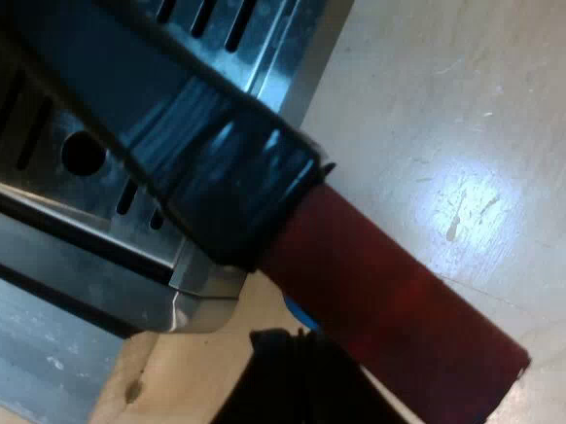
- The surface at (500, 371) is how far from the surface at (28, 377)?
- Best guess: 22.0 centimeters.
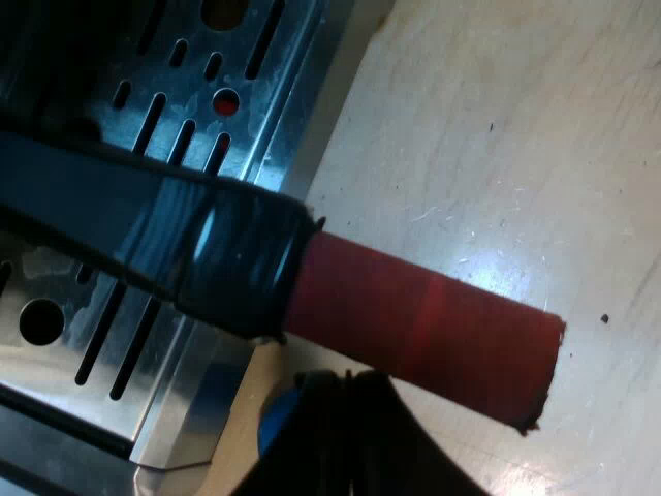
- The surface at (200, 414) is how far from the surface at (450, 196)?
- Best guess: 15.6 centimeters.
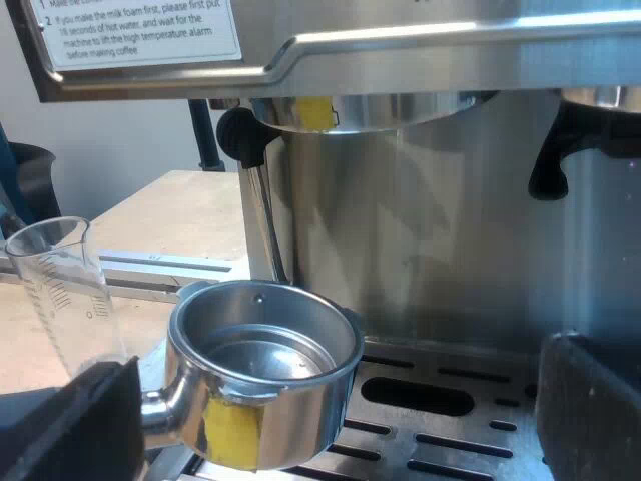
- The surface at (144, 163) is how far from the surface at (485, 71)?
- Best guess: 126.1 centimeters.
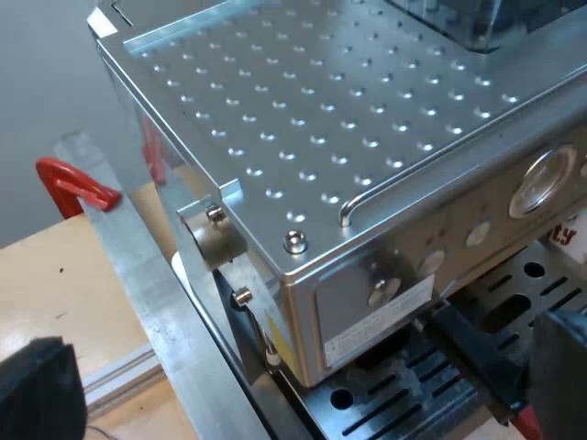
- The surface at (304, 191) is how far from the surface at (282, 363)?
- Best guess: 27.1 centimeters.
